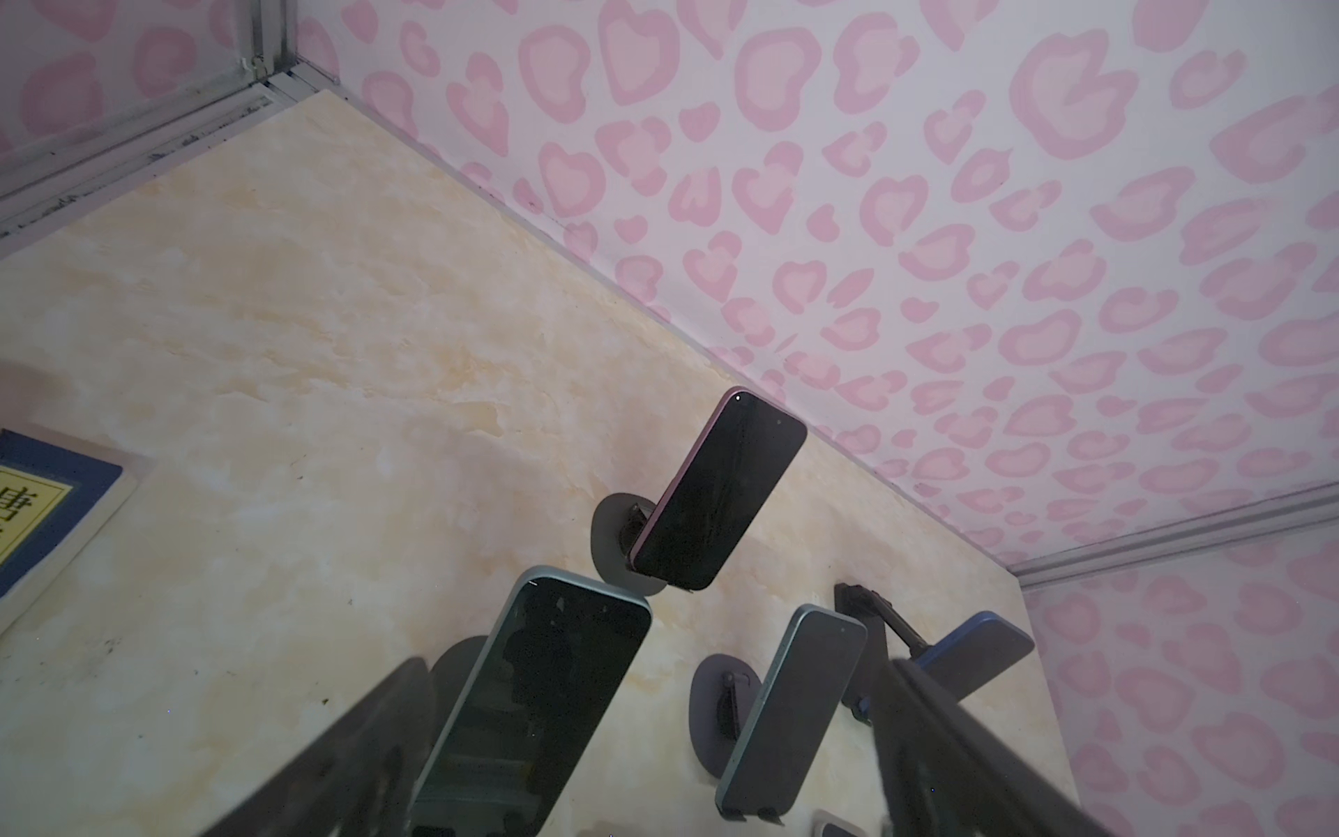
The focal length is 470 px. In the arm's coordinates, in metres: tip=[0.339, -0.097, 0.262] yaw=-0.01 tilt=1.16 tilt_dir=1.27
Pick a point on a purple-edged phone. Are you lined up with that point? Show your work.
Purple-edged phone: pixel (750, 440)
Where the gripper would land if lowered straight down: (404, 742)
Offset right in the picture ~ 0.147 m
Offset up in the picture ~ 0.157 m
Picture right, in the arm's axes = (cos(yaw), sin(yaw)) = (cos(-0.01), sin(-0.01)) = (1.000, -0.010)
Picture up, in the arm's axes = (-sin(yaw), cos(yaw)) = (0.010, 1.000)
Move = offset right * picture right + offset up * picture up = 0.147 * (1.000, -0.010) + 0.157 * (0.010, 1.000) = (0.149, 0.156) m
Target = tip + move = (0.339, -0.097) + (0.149, 0.156) = (0.488, 0.059) m
Length of the move = sqrt(0.149**2 + 0.156**2) = 0.216 m
Lined up (within 0.02 m)? 0.216 >= 0.02, so no
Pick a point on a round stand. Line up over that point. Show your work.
Round stand: pixel (616, 521)
Where the gripper would land if lowered straight down: (404, 742)
Offset right in the picture ~ 0.126 m
Offset up in the picture ~ 0.151 m
Picture right, in the arm's axes = (cos(yaw), sin(yaw)) = (cos(-0.01), sin(-0.01)) = (1.000, -0.010)
Picture up, in the arm's axes = (-sin(yaw), cos(yaw)) = (0.010, 1.000)
Move = offset right * picture right + offset up * picture up = 0.126 * (1.000, -0.010) + 0.151 * (0.010, 1.000) = (0.128, 0.150) m
Target = tip + move = (0.339, -0.097) + (0.128, 0.150) = (0.467, 0.053) m
Length of the move = sqrt(0.128**2 + 0.150**2) = 0.197 m
Lined up before moving (within 0.02 m)? 0.197 >= 0.02, so no
